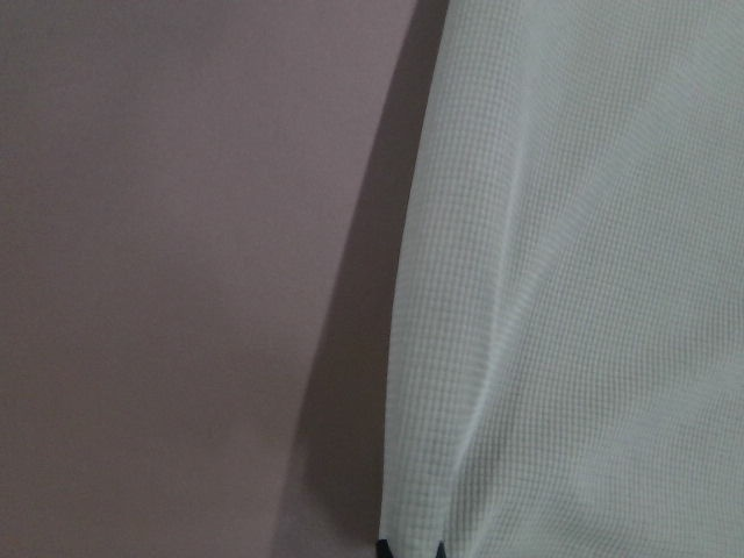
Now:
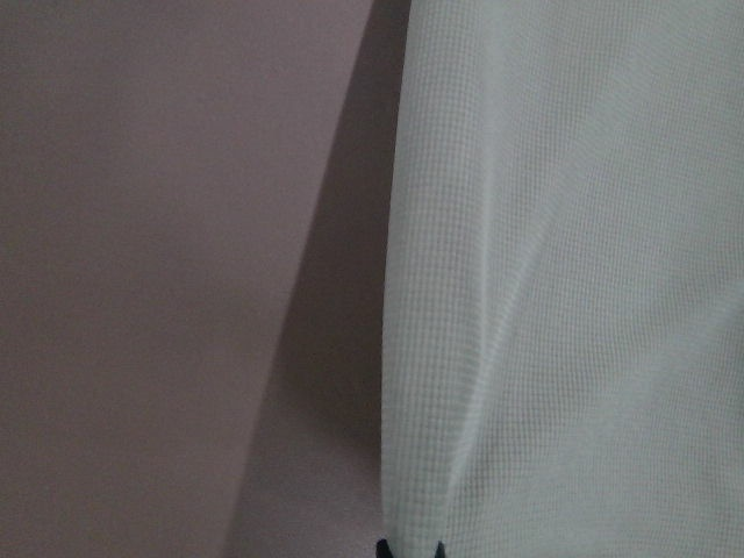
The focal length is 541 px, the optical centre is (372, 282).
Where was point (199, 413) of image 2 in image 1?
[206, 506]
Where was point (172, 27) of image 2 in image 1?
[183, 59]
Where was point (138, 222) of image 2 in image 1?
[139, 282]
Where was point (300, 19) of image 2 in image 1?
[327, 51]
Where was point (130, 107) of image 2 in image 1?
[133, 149]
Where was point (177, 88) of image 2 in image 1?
[187, 128]
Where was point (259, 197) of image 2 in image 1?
[279, 251]
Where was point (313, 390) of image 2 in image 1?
[339, 476]
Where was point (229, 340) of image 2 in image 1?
[242, 418]
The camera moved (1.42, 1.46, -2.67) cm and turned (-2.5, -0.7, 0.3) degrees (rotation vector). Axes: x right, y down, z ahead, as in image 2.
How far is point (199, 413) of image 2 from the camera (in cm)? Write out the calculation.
In image 1: (206, 506)
Lens distortion: small
Without the rotation = (206, 506) rotated by (2.5, 0.7, -0.3) degrees = (217, 479)
Parallax in y = 479 - 413 = 66 px
Pixels from centre = 479 - 282 = 197 px
Depth = (focal length * move down - pixels from centre * move ahead) / parallax = (541 * 1.46 - 197 * (-2.67)) / 66 = (789.86 - (-525.99)) / 66 = 1315.85 / 66 = 19.9 cm
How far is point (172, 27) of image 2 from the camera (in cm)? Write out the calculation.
In image 1: (183, 59)
Lens distortion: small
Without the rotation = (183, 59) rotated by (2.5, 0.7, -0.3) degrees = (186, 33)
Parallax in x = 186 - 172 = 14 px
Pixels from centre = 186 - 372 = -186 px
Depth = (focal length * move right - pixels from centre * move ahead) / parallax = (541 * 1.42 - (-186) * (-2.67)) / 14 = (768.22 - 496.62) / 14 = 271.6 / 14 = 19.4 cm
